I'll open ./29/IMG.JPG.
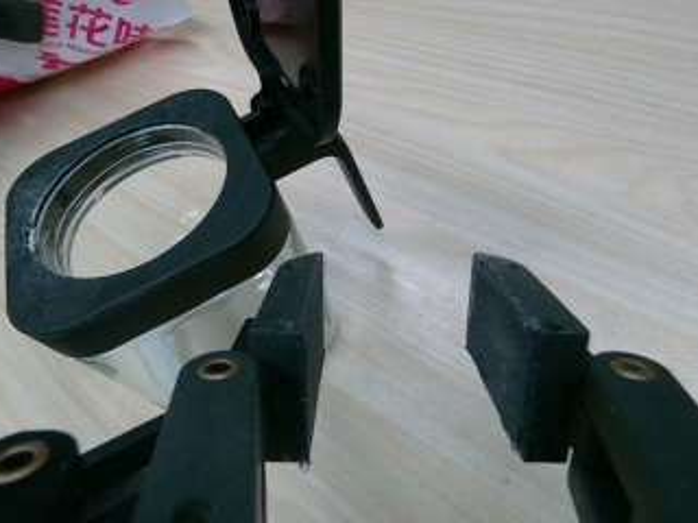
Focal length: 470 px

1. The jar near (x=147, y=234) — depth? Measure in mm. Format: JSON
{"estimate_mm": 239}
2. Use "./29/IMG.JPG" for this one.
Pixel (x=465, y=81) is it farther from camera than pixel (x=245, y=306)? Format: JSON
{"estimate": true}
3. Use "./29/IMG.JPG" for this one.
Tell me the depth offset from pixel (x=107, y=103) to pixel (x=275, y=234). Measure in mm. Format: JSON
{"estimate_mm": -187}
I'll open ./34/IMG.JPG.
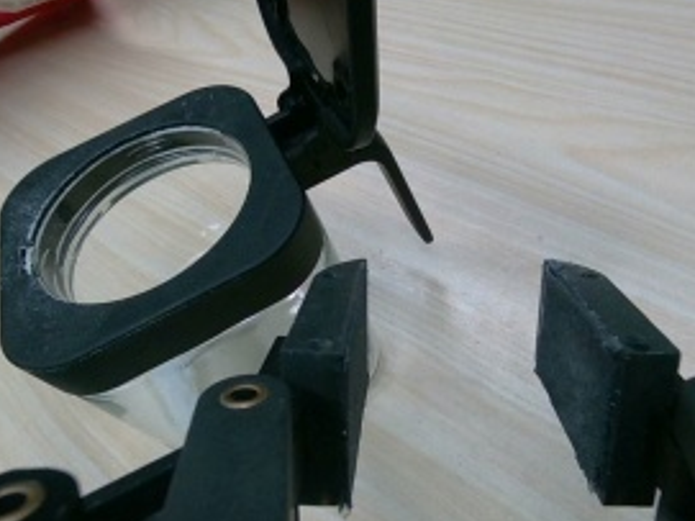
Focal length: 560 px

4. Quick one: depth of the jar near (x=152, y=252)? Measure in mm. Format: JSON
{"estimate_mm": 252}
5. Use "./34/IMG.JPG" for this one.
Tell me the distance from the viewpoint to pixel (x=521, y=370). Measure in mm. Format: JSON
{"estimate_mm": 174}
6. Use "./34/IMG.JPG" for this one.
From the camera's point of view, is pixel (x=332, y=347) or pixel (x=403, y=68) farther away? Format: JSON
{"estimate": "pixel (x=403, y=68)"}
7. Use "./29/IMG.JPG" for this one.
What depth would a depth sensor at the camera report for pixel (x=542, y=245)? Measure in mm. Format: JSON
{"estimate_mm": 192}
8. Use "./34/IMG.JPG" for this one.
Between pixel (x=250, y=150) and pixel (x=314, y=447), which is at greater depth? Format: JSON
{"estimate": "pixel (x=250, y=150)"}
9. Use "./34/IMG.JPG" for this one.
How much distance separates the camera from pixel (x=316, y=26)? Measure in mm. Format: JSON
{"estimate_mm": 115}
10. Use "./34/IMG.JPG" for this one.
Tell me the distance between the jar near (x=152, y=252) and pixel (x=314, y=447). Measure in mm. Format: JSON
{"estimate_mm": 195}
